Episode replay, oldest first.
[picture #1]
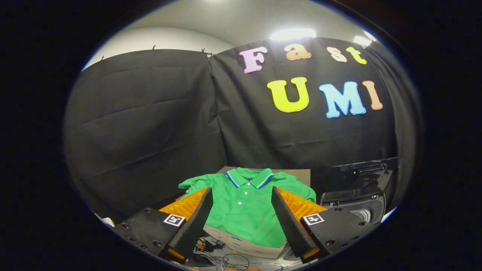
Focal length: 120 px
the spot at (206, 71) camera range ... 93.7 centimetres
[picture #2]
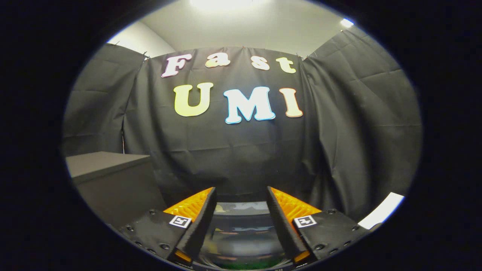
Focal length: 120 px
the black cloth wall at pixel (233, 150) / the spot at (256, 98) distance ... 46.9 centimetres
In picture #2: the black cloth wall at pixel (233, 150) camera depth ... 81.7 centimetres
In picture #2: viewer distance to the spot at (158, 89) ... 76.9 centimetres
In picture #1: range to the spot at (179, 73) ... 73.7 centimetres
